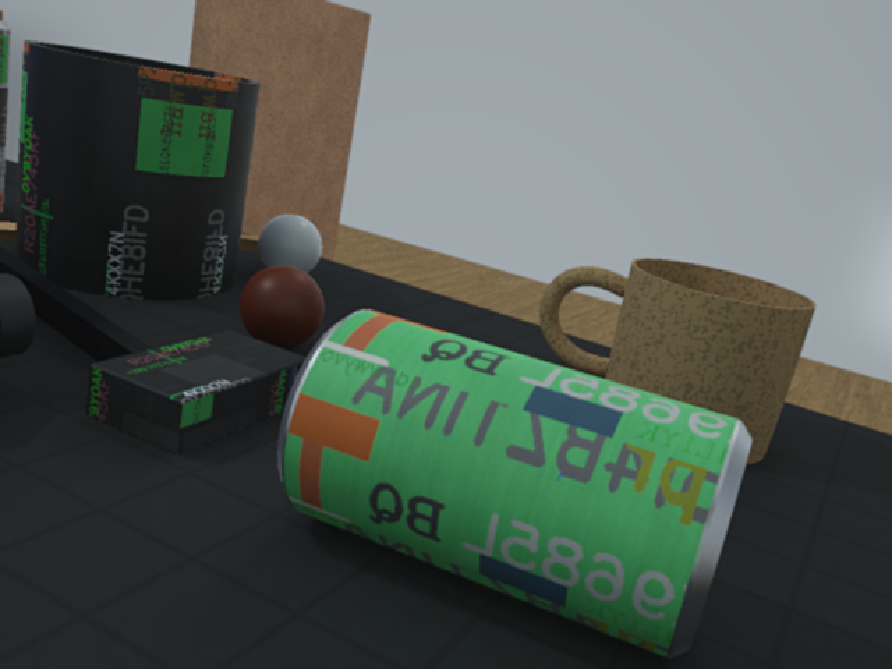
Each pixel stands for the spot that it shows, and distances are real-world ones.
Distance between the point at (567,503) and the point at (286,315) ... 9 in
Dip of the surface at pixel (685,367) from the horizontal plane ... 88°
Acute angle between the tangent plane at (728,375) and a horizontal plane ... 89°
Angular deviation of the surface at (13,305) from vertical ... 32°
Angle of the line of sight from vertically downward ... 74°
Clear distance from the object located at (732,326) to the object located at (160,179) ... 7 in
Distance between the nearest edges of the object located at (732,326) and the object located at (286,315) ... 4 in
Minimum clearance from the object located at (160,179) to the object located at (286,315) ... 2 in
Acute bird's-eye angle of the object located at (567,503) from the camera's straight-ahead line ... 70°
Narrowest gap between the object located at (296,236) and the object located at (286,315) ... 4 in
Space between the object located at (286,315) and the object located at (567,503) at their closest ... 5 in
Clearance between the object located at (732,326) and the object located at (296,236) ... 7 in
